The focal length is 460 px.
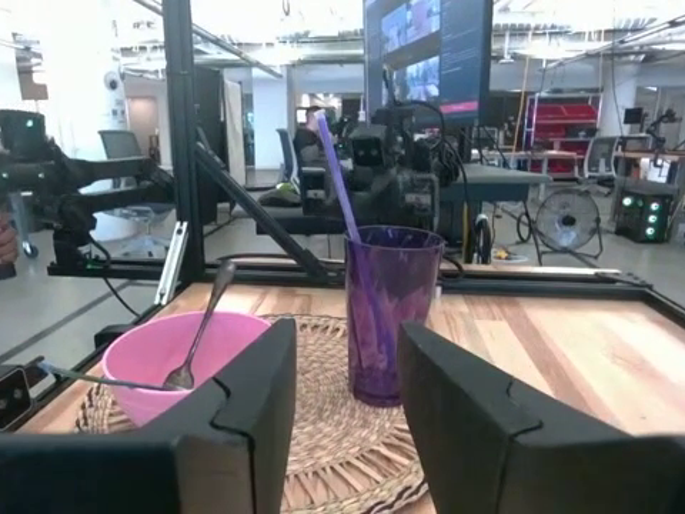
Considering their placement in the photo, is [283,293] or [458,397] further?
[283,293]

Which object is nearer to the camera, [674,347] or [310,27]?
[674,347]

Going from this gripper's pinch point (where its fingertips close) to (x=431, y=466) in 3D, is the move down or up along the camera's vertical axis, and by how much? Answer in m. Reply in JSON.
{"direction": "down", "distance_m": 0.019}

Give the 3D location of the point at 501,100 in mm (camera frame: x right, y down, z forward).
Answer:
(1728, -1712, 5202)

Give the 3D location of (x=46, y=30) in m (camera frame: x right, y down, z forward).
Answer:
(-2.449, -1.874, 3.602)

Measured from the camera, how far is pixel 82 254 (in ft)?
2.62

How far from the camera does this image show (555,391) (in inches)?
19.02

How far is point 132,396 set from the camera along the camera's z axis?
31.9 cm

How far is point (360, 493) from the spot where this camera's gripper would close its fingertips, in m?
0.27

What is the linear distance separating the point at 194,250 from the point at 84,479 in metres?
0.81

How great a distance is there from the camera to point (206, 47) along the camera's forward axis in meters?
5.00

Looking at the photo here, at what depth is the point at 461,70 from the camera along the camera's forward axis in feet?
3.37

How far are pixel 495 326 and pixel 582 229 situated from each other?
15.586 ft

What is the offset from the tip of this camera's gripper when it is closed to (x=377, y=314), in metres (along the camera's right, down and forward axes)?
(0.028, 0.031, 0.299)

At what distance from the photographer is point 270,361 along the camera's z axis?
79mm

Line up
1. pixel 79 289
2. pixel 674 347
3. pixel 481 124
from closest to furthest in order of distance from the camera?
pixel 674 347, pixel 481 124, pixel 79 289

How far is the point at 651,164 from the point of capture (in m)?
5.41

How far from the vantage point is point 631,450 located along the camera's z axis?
0.04 m

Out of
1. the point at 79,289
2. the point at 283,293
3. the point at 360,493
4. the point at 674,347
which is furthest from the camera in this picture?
the point at 79,289

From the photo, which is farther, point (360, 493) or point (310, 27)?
point (310, 27)

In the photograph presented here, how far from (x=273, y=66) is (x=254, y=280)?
5000mm

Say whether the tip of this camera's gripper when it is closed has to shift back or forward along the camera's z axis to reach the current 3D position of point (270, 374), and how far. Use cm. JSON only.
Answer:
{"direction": "back", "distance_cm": 3.6}

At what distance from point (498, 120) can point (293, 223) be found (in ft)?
15.22

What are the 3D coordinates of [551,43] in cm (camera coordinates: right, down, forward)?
(238.3, -245.0, 548.6)

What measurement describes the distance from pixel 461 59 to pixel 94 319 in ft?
8.74

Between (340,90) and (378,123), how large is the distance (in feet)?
16.82

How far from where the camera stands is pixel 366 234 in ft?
1.50
